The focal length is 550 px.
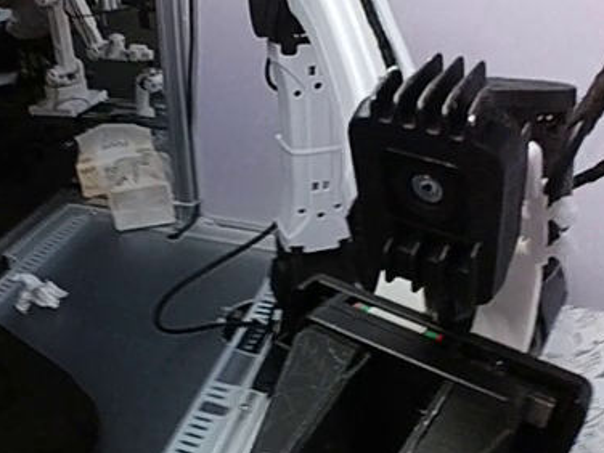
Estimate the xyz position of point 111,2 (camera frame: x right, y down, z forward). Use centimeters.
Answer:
(-32.7, -39.3, 86.1)

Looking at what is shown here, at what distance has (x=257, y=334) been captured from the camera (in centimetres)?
63.0

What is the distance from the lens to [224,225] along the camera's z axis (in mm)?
836

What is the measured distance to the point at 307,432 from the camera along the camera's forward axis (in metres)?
0.130

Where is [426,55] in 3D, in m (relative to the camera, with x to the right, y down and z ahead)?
(0.153, -0.210, 0.641)

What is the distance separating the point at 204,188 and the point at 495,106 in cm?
75.7

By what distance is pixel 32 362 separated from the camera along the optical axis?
503mm

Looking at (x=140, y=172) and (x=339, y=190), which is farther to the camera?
(x=140, y=172)

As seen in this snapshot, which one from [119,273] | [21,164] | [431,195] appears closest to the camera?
[431,195]

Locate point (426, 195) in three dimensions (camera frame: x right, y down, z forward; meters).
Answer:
(0.026, -0.007, 0.113)

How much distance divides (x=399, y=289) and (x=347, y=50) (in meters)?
0.197

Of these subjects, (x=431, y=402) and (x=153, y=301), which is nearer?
(x=431, y=402)

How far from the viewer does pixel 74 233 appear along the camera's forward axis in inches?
32.10

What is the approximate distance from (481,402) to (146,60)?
1.186 meters

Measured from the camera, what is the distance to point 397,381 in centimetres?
14.7

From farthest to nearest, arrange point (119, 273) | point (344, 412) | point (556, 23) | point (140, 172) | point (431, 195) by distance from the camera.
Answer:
point (140, 172), point (119, 273), point (556, 23), point (344, 412), point (431, 195)

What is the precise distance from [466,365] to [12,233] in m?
0.850

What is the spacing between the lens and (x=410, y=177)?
4.42 inches

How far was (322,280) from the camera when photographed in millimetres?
182

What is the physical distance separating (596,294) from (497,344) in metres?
0.686

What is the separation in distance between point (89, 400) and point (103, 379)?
6.5cm

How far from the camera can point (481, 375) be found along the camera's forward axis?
0.138m

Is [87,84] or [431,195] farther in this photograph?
[87,84]
